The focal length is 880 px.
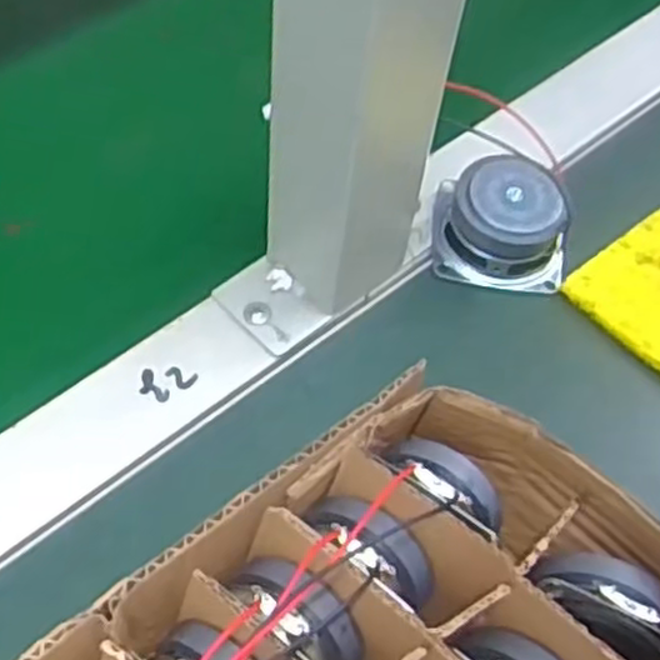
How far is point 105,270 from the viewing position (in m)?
0.358

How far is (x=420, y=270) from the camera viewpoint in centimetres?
35.7

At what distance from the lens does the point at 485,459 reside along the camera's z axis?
0.943 ft

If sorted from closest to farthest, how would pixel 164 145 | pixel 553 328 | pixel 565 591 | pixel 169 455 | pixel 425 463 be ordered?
1. pixel 565 591
2. pixel 425 463
3. pixel 169 455
4. pixel 553 328
5. pixel 164 145

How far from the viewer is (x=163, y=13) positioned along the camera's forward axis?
447 millimetres

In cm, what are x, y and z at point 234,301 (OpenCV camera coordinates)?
(-3.8, -1.0, 34.1)

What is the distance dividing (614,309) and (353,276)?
103mm

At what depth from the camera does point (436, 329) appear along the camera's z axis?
352 mm

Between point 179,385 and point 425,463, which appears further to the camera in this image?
point 179,385

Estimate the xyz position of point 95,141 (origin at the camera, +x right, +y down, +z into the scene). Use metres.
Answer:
(-0.105, -0.083, 0.392)

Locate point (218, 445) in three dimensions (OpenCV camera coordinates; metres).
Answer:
(-0.040, 0.041, 0.307)

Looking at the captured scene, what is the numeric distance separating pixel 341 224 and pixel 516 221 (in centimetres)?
7.6

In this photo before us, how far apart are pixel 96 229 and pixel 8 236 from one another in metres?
0.036

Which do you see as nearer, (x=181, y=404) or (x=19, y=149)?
(x=181, y=404)

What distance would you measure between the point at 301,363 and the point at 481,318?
7.7 cm

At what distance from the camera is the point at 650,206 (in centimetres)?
38.4

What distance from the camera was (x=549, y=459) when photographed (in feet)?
0.880

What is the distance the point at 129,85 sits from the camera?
16.23 inches

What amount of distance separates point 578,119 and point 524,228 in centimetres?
10.1

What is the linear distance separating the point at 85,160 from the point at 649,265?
24.0 centimetres

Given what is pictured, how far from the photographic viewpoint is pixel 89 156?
38.7 cm

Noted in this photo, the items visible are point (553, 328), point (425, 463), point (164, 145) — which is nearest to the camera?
point (425, 463)

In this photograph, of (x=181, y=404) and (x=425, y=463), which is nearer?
(x=425, y=463)
